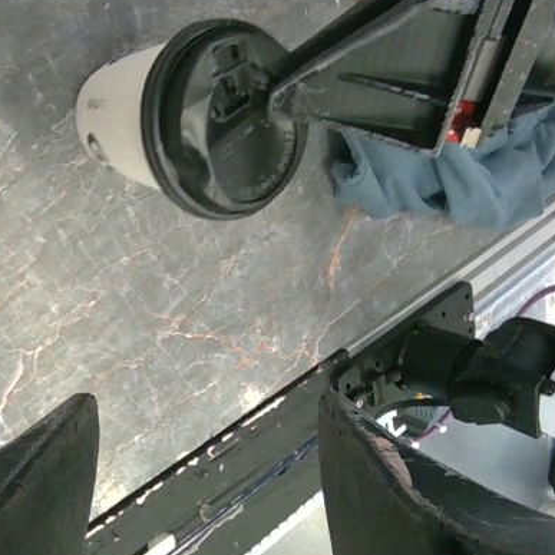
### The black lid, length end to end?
3.4 inches.

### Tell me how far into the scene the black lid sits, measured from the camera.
It's 10.8 inches away.

